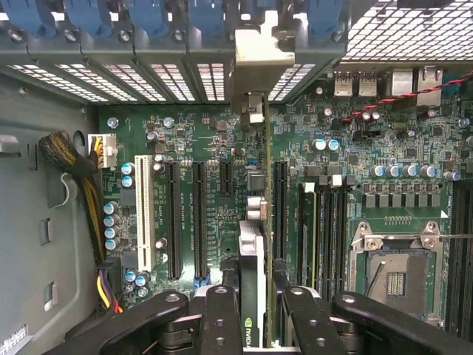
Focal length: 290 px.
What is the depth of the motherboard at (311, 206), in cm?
22.9
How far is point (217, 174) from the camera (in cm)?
22.4
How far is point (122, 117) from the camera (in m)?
0.22
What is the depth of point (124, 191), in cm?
21.8
